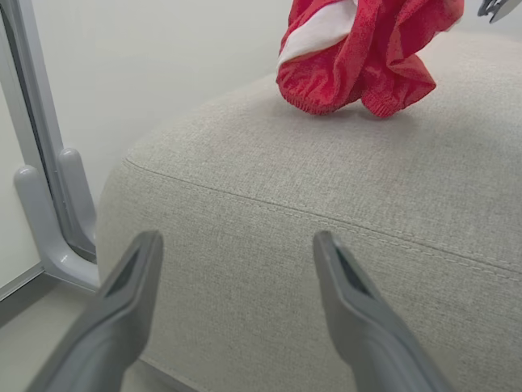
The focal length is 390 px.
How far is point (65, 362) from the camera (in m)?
0.068
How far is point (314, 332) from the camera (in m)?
0.281
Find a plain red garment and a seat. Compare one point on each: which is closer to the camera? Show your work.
Plain red garment: at (364, 24), depth ≈ 30.6 cm
Seat: at (460, 203), depth ≈ 25.7 cm
Compare the depths: 25.7 < 30.6
Answer: seat
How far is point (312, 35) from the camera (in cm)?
33.4
